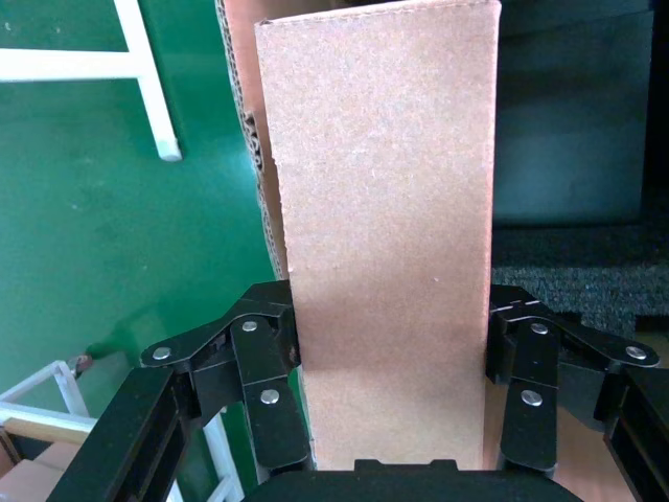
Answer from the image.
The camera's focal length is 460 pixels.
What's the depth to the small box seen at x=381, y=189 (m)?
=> 0.120
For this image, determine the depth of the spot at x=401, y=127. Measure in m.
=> 0.114
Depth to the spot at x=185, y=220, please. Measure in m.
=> 1.514
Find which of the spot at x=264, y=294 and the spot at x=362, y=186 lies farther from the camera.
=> spot at x=264, y=294
